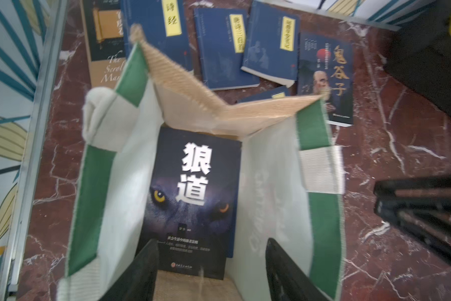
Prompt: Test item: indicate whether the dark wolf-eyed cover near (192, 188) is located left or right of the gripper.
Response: left

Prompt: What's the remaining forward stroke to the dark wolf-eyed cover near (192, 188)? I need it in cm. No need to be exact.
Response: 17 centimeters

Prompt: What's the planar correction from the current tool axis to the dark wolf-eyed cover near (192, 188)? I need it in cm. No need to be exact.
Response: left 3 centimeters; down 10 centimeters

